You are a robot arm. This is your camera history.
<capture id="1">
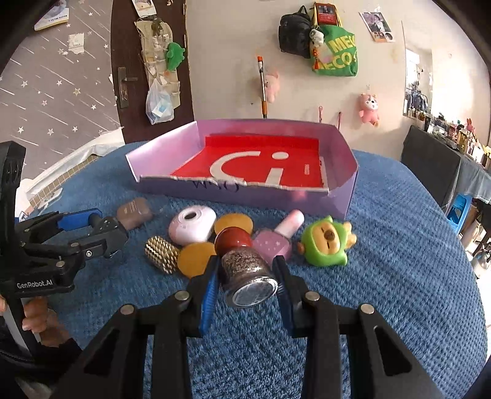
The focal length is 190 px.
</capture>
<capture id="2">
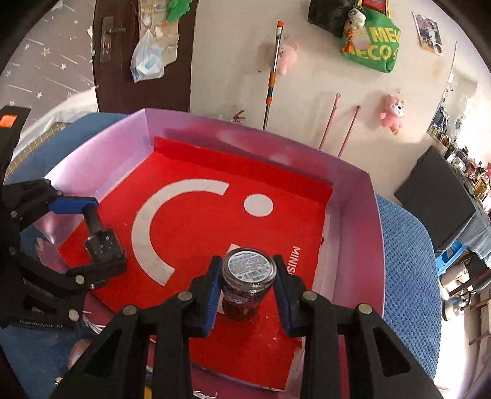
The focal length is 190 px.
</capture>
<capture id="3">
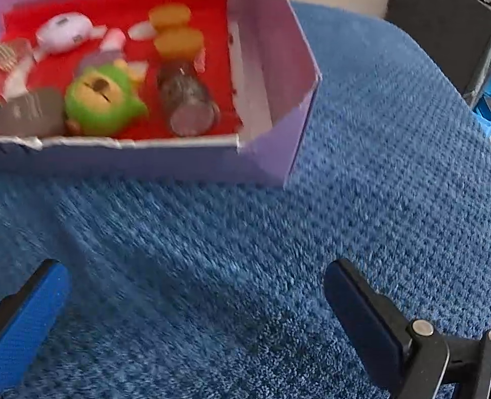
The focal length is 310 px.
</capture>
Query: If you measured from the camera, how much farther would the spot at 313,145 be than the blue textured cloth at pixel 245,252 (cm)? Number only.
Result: 4.5
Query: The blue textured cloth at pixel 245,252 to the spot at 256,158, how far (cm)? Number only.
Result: 4.3
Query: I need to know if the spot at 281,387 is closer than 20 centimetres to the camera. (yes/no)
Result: yes
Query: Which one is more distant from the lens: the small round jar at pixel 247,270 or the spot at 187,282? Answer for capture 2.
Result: spot at 187,282
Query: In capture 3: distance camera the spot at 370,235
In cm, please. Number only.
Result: 15.3
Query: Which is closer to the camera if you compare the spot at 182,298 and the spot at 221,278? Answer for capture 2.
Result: spot at 182,298
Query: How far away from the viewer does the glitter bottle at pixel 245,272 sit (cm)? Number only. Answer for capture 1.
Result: 9.4
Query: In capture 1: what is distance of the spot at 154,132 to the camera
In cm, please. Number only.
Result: 107.9
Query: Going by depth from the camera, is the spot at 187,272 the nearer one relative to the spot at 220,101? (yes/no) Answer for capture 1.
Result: yes
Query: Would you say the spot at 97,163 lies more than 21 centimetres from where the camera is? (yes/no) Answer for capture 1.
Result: yes
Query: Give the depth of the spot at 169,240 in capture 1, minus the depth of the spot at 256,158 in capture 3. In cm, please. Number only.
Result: 5.7
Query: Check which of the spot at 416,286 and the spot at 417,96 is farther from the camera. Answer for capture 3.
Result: spot at 417,96
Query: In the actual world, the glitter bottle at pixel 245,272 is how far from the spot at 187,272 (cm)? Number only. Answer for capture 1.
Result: 7.1
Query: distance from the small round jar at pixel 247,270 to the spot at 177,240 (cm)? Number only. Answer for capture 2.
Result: 10.2
